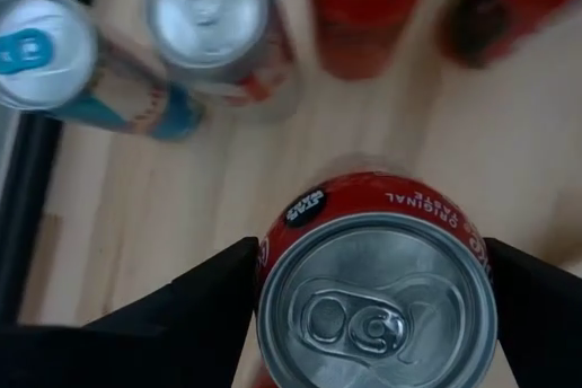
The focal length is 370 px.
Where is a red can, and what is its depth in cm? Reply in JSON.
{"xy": [375, 291], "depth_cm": 8.1}
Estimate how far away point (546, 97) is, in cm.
27.5
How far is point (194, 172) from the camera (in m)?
0.277
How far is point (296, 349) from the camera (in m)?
0.082
